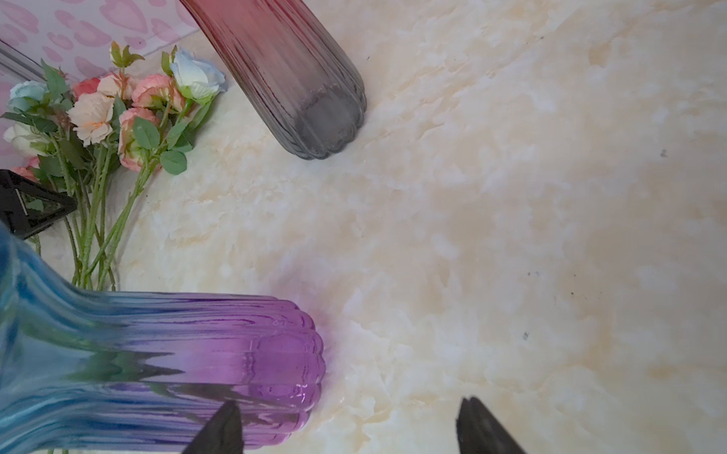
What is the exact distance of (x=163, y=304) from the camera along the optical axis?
6.93 inches

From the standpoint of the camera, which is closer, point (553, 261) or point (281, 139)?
point (553, 261)

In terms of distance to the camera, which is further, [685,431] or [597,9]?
[597,9]

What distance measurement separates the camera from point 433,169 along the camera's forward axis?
297 millimetres

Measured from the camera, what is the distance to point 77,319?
130 mm

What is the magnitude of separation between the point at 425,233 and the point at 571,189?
109mm

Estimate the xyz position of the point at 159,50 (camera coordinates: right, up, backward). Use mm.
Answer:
(-373, 302, -593)

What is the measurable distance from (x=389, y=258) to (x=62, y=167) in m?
0.53

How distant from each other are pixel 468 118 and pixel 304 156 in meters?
0.16

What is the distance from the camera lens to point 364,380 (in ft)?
0.86

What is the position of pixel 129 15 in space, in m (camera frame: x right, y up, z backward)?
(-0.405, 0.342, -0.559)

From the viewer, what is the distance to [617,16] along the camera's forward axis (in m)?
0.28

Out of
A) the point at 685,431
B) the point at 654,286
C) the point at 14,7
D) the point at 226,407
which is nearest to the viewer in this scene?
the point at 226,407

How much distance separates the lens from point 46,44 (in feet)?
2.00

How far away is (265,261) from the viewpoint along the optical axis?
33.4cm

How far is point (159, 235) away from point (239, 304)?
263mm

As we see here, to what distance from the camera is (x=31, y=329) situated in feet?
0.34

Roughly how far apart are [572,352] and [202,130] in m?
0.46

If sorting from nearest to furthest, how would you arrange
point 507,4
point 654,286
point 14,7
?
point 654,286 → point 507,4 → point 14,7

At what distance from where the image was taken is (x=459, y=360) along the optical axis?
9.51 inches

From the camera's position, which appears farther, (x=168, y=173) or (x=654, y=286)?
(x=168, y=173)

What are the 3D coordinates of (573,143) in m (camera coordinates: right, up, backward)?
(0.157, 0.059, -0.261)

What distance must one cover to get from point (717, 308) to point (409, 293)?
0.18m
